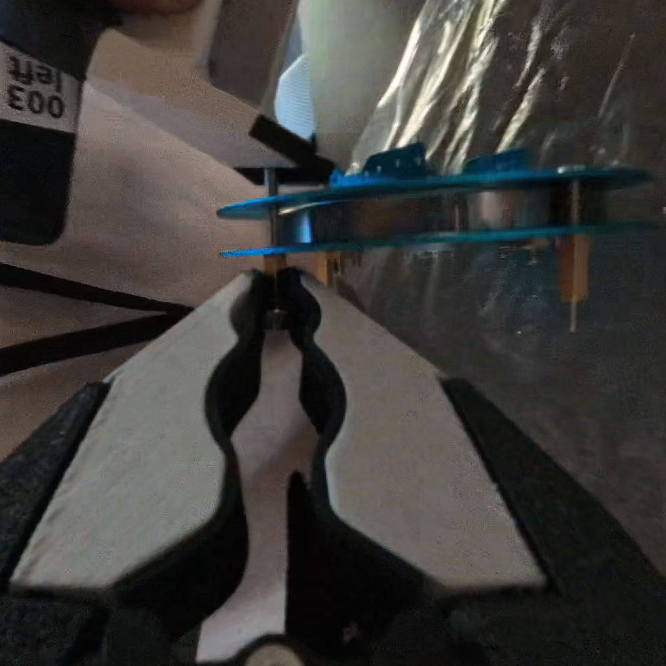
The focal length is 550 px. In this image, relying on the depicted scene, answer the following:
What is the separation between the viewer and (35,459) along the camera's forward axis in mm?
76

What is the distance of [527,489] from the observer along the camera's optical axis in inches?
3.08

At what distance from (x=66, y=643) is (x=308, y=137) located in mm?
356

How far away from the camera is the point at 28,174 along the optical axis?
0.726ft

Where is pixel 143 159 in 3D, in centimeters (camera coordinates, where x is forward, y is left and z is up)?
(33.6, 12.2, 11.1)

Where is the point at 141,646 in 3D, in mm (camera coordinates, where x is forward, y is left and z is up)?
(55, 20, -33)

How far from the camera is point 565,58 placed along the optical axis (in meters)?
0.20

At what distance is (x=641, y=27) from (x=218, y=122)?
14.4 centimetres

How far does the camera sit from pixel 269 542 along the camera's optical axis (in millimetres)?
317

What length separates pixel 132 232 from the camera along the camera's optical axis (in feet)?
1.05

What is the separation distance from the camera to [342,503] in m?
0.07

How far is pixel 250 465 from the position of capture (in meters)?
0.32

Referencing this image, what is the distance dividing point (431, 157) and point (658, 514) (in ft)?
0.54

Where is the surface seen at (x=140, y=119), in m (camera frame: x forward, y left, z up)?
(0.343, 0.127, 0.139)

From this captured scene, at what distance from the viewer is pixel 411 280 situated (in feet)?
0.87
